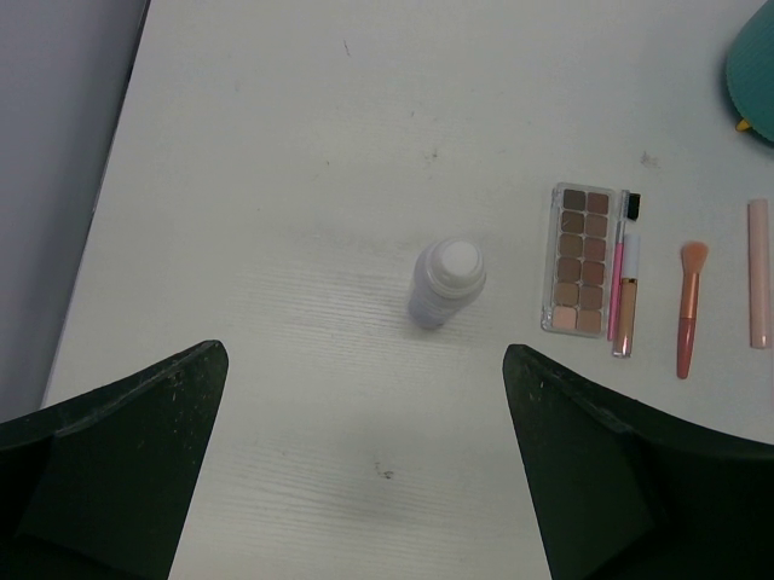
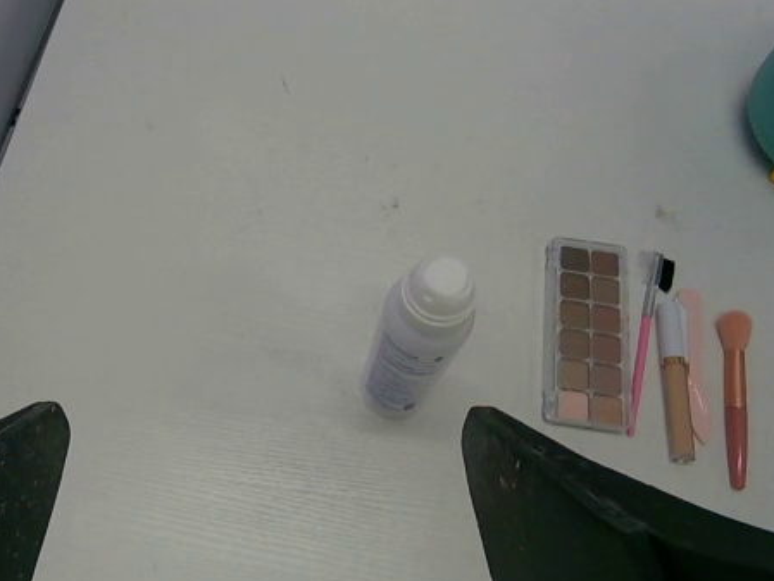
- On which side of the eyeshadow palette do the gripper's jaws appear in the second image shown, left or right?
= left
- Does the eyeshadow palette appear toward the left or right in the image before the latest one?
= right
